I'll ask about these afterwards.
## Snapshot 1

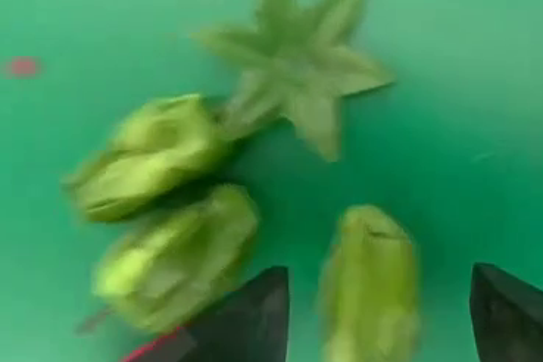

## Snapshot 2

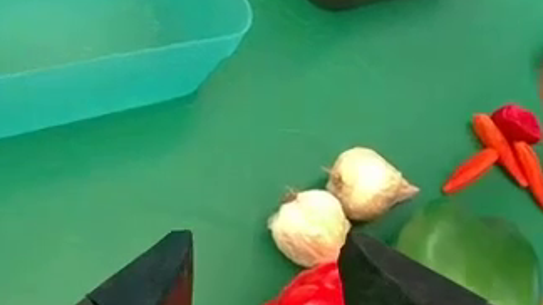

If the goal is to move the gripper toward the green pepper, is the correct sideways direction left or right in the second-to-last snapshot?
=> Left
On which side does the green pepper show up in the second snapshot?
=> Right
